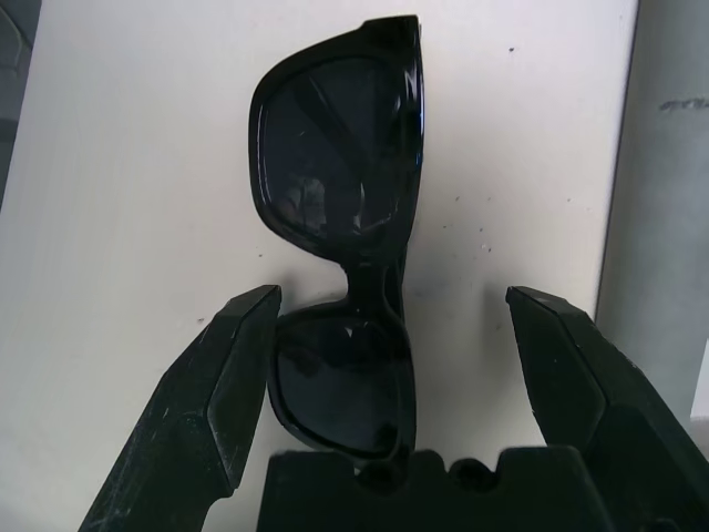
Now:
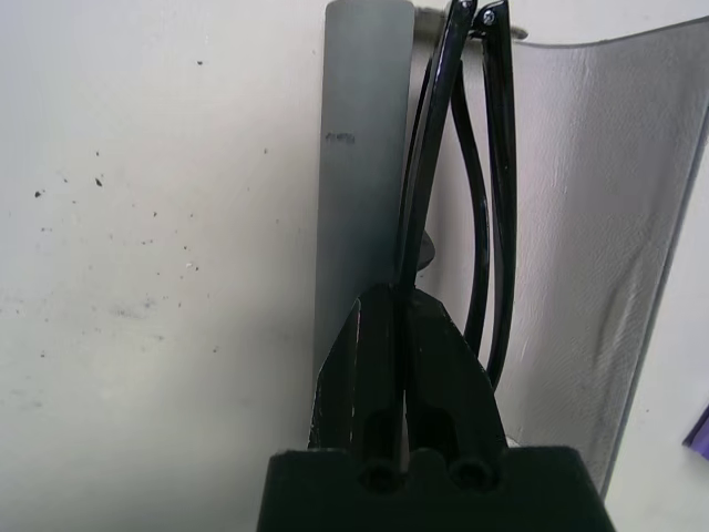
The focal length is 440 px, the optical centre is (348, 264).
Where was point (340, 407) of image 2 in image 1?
on the gripper
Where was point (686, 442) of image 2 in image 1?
out of view
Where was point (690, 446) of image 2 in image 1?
out of view
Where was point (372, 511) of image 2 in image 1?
on the gripper
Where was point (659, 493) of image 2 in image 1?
out of view
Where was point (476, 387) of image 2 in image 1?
on the gripper
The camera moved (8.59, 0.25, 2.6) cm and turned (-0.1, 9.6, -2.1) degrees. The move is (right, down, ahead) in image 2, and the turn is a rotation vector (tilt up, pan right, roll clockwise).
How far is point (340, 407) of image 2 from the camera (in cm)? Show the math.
Match in image 1: it moves with the camera, so can't triangulate
Depth ≈ 8.2 cm
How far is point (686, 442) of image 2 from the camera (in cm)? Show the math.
Match in image 1: out of view, so can't triangulate
Depth ≈ 20.3 cm
